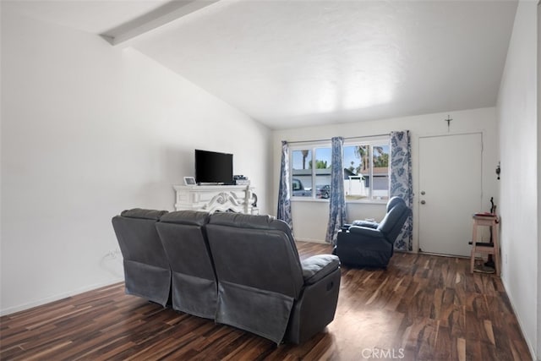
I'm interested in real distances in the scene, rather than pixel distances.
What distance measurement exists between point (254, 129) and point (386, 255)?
11.9ft

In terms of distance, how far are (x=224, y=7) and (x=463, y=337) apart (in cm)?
369

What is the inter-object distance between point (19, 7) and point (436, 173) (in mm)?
5965

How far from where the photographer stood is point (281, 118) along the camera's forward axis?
20.5 ft

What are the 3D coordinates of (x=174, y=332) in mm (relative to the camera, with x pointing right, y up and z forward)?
(-793, -1257, 2484)

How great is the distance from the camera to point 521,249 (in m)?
2.54

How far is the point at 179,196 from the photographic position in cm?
462

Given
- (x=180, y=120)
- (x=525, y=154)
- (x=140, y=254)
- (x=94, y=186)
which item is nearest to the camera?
(x=525, y=154)

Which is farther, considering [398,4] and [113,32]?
[113,32]

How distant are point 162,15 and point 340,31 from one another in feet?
6.36

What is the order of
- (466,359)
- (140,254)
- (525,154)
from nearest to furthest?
(466,359) → (525,154) → (140,254)

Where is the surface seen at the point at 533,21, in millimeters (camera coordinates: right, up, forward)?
(1847, 1115, 2109)

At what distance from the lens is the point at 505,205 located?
3.56m

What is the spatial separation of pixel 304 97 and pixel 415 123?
206 centimetres

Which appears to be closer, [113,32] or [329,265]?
[329,265]

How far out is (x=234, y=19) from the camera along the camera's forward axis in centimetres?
327

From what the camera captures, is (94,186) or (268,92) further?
(268,92)

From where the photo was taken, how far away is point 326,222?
6332mm

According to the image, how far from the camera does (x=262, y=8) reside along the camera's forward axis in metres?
3.03

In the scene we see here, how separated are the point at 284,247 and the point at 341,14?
238 centimetres

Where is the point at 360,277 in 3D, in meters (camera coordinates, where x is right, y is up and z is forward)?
(1.18, -1.28, 3.95)

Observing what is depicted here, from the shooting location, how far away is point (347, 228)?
4.56m

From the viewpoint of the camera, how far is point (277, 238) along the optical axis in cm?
205
